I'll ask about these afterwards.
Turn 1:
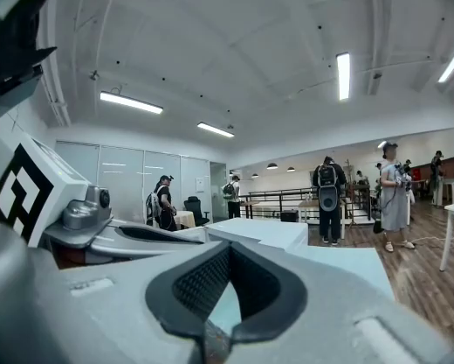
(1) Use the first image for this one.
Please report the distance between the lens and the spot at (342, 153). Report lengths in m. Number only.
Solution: 3.33
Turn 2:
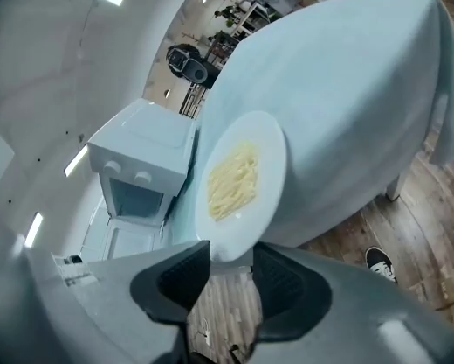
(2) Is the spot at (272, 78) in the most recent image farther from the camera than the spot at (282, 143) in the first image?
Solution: no
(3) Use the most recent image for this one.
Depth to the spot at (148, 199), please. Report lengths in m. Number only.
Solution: 0.59
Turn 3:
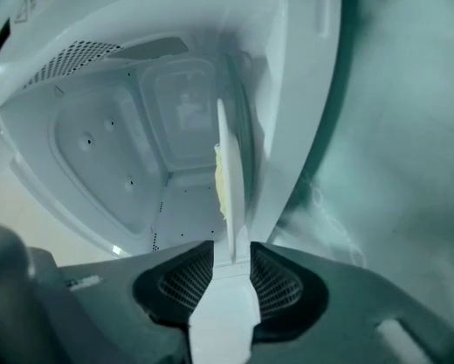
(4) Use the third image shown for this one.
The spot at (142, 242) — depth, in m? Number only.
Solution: 0.20
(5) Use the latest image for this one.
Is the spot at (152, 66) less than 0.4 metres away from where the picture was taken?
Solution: yes
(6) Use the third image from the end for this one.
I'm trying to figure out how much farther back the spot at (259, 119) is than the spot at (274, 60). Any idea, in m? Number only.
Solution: 2.26
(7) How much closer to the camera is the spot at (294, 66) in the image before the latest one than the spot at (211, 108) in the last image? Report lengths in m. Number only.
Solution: 0.18
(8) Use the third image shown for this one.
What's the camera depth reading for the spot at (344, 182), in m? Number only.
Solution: 0.07
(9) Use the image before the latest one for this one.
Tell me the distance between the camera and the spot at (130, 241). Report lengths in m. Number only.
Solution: 0.46
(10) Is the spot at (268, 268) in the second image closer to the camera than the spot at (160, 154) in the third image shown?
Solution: yes
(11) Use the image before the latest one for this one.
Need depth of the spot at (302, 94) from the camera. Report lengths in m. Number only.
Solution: 0.09
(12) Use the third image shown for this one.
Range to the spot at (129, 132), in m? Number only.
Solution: 0.23
